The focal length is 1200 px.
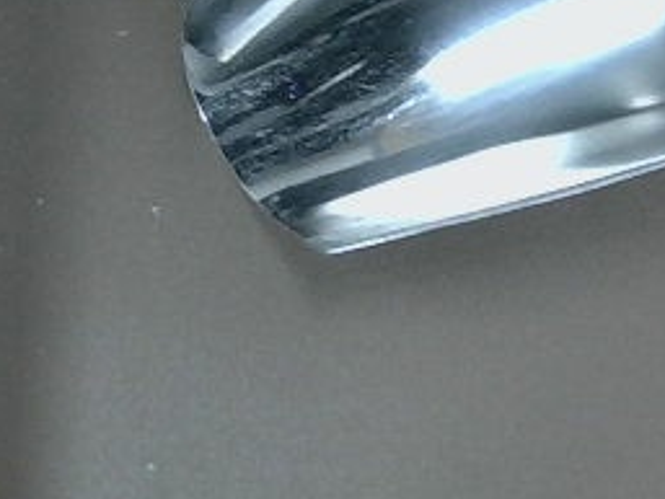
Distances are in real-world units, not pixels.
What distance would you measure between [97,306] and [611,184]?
0.417ft

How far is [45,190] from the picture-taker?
0.924ft

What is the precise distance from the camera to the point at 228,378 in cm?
29.1

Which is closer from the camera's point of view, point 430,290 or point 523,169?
point 523,169

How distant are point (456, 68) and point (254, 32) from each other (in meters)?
0.046

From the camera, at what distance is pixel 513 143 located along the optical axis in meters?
0.267

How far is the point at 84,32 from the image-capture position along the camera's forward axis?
27.6cm

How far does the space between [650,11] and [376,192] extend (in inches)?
2.84

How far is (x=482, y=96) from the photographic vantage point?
0.265 meters

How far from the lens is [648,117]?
0.858ft

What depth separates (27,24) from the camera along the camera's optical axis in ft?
0.903

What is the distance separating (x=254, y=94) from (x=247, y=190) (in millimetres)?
23

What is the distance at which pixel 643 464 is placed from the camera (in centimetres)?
30.0

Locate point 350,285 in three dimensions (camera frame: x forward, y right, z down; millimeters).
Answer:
(289, 4, 9)

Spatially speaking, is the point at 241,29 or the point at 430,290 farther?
the point at 430,290

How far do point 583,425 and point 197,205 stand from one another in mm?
109

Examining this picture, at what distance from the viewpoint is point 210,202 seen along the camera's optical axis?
0.284 meters

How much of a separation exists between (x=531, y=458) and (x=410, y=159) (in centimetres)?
8.4

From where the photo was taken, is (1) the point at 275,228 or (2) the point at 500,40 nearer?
(2) the point at 500,40

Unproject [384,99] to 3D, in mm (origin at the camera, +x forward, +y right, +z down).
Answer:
(267, 12, -34)

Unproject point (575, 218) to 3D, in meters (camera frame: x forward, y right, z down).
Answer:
(0.290, 0.059, -0.008)
